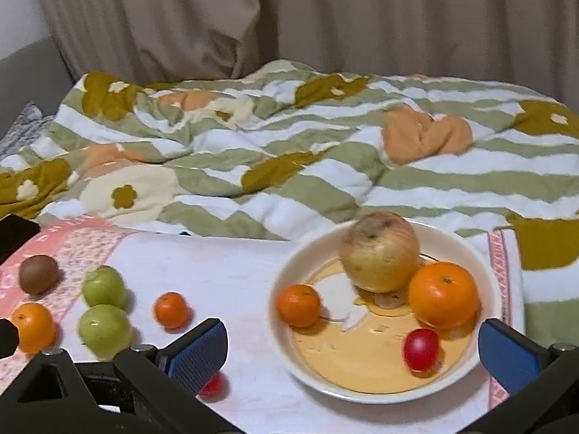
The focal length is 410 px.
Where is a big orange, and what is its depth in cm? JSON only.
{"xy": [444, 294], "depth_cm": 31.5}
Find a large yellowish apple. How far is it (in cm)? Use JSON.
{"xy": [379, 252], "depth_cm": 33.7}
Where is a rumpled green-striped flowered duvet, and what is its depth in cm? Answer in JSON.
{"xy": [321, 163], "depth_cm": 82.9}
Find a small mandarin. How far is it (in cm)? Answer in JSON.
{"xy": [171, 310], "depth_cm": 35.6}
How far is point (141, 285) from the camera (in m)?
0.416
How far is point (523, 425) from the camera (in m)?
0.060
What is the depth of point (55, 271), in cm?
42.2
